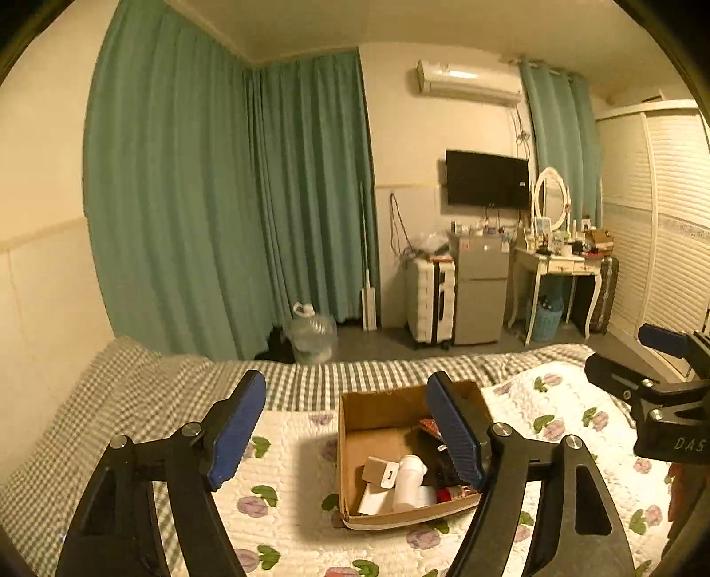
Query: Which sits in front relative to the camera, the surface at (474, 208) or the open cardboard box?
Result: open cardboard box
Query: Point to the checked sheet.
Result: (133, 391)
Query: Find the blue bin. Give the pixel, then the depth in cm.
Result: (546, 320), 165 cm
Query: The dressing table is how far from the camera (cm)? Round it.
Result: 151
